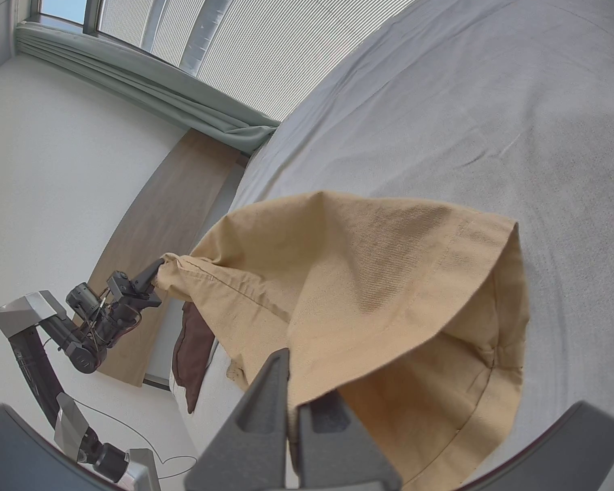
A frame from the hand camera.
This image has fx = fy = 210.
What's the camera depth reading for pixel (x=286, y=121)? [cm]

Roughly 102.5 cm

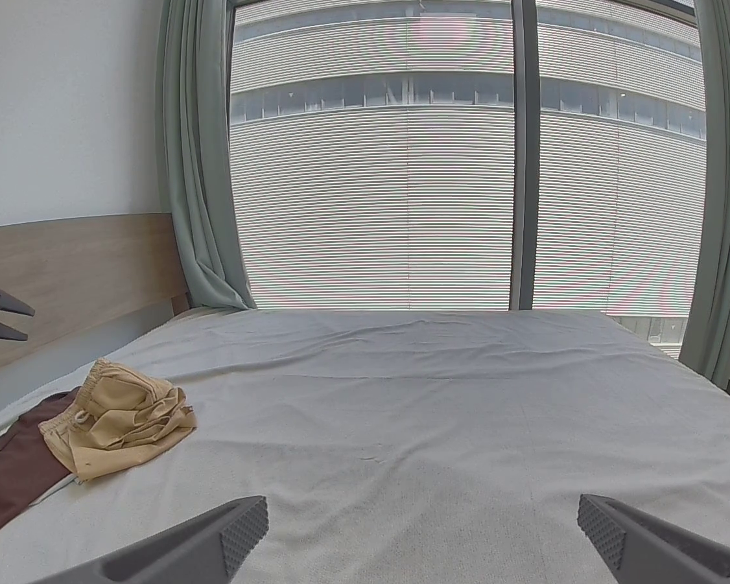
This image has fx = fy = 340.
What's the camera depth reading for pixel (x=303, y=96)? [cm]

Roughly 146.9 cm

